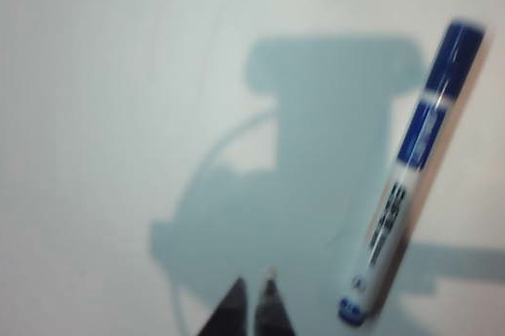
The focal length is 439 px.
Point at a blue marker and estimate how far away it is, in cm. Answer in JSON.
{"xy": [415, 168], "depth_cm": 19.9}
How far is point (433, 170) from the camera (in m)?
0.210
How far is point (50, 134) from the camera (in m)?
0.267
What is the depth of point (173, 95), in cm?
24.3
